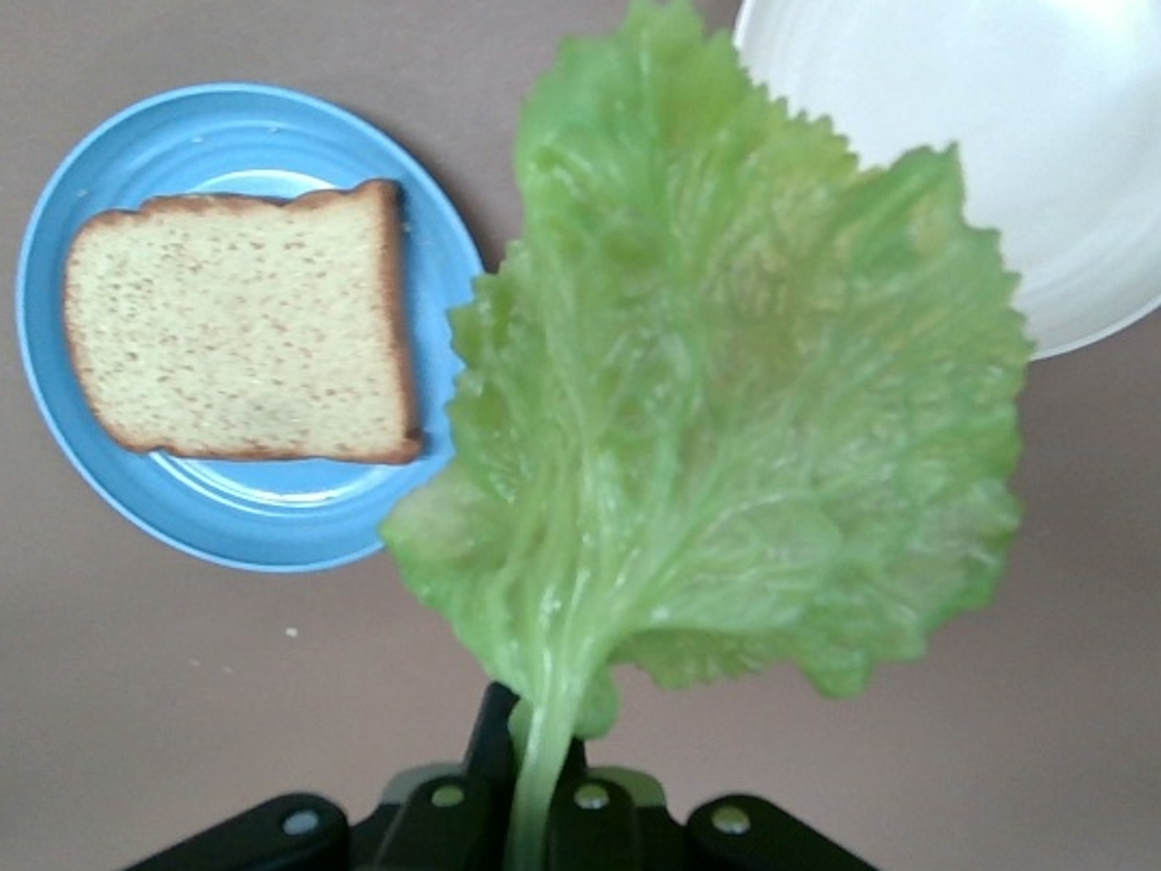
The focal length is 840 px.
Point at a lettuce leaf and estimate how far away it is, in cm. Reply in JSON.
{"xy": [744, 349], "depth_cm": 11.7}
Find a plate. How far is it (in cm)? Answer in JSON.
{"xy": [228, 138], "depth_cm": 32.7}
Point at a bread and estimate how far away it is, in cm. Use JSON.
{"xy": [237, 332], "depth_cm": 33.3}
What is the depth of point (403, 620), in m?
0.390
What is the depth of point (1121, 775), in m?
0.385
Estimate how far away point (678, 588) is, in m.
0.123
